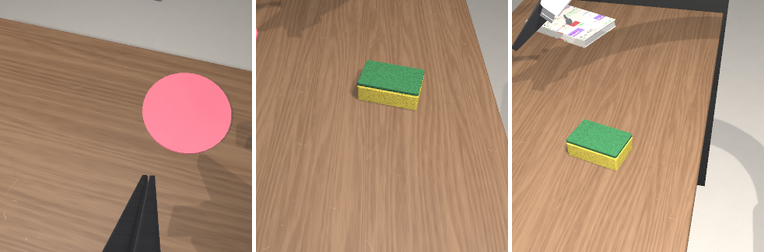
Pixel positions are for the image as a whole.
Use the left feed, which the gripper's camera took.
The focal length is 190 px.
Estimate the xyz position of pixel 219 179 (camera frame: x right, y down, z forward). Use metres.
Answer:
(0.096, 0.055, 0.185)

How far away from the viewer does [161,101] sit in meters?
0.22

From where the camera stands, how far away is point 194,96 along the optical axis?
219mm

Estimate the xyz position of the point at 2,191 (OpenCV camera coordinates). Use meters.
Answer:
(-0.113, 0.062, 0.223)

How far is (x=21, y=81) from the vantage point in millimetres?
272

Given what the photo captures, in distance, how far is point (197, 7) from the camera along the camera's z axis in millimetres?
1135

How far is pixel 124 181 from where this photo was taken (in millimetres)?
203

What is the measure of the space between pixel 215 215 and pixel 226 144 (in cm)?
7.2

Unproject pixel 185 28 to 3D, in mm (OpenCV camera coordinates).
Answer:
(364, -584, 1085)

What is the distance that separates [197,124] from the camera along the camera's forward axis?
0.21m

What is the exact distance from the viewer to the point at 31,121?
247 millimetres

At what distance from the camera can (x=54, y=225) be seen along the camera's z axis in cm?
20.2

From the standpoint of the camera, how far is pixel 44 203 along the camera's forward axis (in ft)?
0.69
